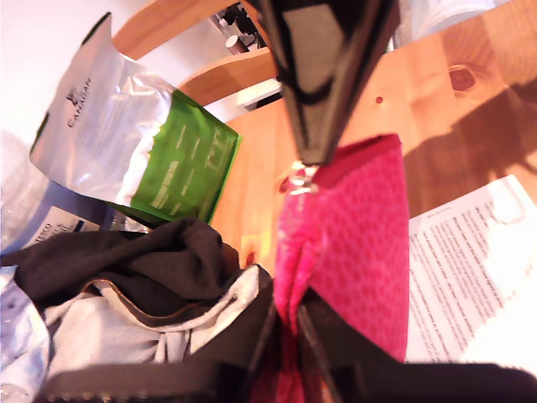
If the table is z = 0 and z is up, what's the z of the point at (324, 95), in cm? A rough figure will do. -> 27 centimetres
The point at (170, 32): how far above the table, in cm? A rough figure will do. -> 13 centimetres
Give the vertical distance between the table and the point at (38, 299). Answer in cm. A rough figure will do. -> 15 centimetres
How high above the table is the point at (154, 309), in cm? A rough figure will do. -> 7 centimetres
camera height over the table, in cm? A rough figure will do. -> 37 centimetres
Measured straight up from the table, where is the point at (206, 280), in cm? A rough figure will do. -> 5 centimetres
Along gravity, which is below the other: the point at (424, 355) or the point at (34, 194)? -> the point at (424, 355)
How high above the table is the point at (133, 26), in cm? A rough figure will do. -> 17 centimetres
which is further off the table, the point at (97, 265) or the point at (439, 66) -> the point at (97, 265)
